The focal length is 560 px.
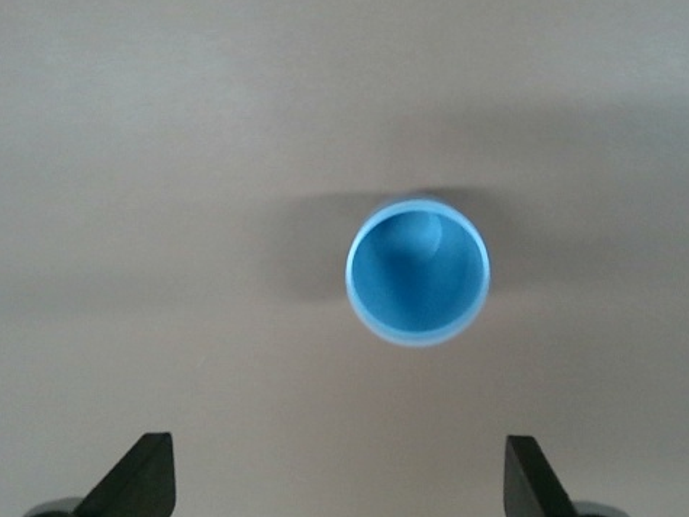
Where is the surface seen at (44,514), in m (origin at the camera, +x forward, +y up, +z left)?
(0.112, -0.050, 0.058)

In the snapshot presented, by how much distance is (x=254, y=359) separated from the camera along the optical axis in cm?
43.0

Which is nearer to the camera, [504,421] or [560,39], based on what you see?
[560,39]

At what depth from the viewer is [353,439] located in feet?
1.461

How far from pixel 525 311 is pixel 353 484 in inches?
7.75

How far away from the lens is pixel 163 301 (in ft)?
1.379

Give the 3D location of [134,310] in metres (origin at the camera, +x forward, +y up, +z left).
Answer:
(0.423, -0.038, 0.155)

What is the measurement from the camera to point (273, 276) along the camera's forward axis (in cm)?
41.3

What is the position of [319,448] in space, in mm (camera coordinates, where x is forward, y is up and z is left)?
(448, -150, 19)

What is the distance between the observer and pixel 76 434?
45.2cm

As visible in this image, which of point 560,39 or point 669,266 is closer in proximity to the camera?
point 560,39

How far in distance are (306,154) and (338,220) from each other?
0.051 metres

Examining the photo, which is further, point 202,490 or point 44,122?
point 202,490

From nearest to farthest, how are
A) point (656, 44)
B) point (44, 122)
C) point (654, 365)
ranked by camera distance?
1. point (656, 44)
2. point (44, 122)
3. point (654, 365)

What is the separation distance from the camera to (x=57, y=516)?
0.113 metres

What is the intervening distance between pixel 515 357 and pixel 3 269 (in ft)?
1.258

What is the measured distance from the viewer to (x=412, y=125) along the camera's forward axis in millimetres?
382

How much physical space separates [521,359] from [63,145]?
1.194 ft

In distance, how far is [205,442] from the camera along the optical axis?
450 millimetres

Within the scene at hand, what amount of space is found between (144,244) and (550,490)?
0.352 meters

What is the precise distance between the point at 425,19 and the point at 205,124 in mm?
163

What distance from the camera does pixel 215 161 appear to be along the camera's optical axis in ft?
1.290

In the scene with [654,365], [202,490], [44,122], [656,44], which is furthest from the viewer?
[202,490]
